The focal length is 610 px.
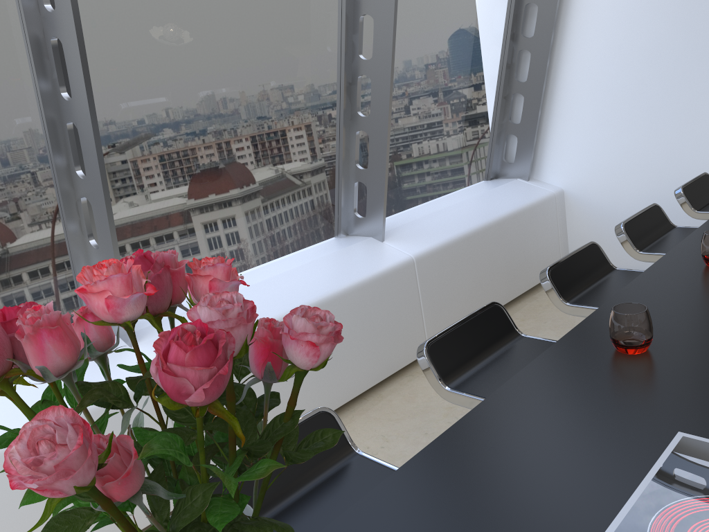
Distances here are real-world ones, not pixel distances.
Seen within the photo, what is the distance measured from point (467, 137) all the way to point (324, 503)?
3.45 metres

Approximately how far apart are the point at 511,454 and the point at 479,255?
2.72 meters

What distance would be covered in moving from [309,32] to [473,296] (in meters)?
1.82

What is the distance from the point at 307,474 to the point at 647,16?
3567mm

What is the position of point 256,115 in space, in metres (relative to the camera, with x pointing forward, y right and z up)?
(2.98, -0.48, 0.73)

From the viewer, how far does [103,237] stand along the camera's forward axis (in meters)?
2.38

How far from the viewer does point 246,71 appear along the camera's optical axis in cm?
285

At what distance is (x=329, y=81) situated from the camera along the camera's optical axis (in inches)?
127

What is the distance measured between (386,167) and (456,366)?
70.6 inches

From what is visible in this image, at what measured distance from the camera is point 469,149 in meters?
4.39

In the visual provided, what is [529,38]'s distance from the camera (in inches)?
164

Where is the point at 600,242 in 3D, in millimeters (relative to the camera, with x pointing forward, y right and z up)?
(4363, 1749, 165)

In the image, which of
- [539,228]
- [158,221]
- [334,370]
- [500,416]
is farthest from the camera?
[539,228]

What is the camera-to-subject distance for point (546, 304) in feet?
13.4

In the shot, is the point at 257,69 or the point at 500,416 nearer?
the point at 500,416

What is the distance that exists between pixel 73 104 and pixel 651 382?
2035mm

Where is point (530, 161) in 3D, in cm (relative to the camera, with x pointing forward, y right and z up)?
(446, 128, 76)

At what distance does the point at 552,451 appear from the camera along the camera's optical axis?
114cm

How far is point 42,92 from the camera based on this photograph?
224 centimetres

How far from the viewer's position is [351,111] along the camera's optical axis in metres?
3.38

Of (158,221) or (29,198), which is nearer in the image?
(29,198)

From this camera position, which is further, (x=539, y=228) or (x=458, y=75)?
(x=539, y=228)

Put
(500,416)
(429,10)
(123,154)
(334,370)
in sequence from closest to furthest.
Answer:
(500,416) < (123,154) < (334,370) < (429,10)
